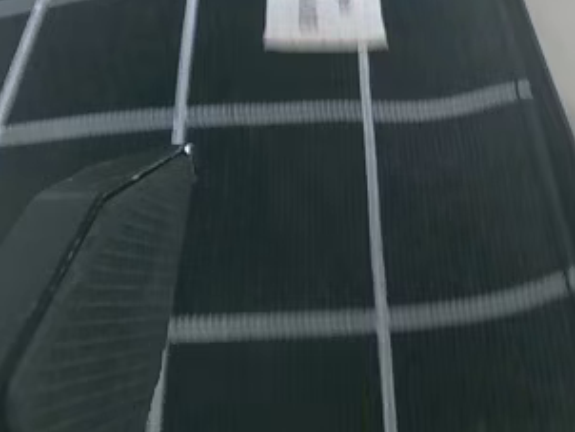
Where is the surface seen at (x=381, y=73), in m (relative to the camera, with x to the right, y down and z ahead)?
(0.018, -0.028, 0.142)

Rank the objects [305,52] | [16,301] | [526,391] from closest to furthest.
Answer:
[16,301], [526,391], [305,52]

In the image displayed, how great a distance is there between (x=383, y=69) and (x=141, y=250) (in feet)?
0.246

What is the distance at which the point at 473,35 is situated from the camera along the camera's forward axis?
0.144m

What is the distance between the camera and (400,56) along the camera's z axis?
14.4 cm

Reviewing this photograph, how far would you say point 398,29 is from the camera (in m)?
0.147

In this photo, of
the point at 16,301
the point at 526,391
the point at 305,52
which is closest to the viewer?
the point at 16,301

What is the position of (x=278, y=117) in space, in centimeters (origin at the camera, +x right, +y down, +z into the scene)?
(-0.1, -1.9, 14.0)

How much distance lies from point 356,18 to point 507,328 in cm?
7.0

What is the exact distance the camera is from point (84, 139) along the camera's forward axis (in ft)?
0.469

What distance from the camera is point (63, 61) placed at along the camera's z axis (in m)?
0.154

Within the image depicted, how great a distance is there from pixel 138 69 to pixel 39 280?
9.0 cm

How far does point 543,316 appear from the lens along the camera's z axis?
11.5cm

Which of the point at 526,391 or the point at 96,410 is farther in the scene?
the point at 526,391

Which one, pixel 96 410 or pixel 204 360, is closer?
pixel 96 410

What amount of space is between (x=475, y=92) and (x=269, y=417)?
0.224ft

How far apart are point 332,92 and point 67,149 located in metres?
0.049

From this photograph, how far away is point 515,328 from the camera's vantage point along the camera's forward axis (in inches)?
4.53

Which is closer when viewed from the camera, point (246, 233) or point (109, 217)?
point (109, 217)

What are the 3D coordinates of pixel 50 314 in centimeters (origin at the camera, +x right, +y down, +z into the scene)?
(-1.9, 0.8, 6.7)

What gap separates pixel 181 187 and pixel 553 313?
0.198 feet

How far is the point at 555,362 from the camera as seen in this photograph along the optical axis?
0.366 feet

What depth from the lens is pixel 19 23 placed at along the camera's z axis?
16.2 centimetres
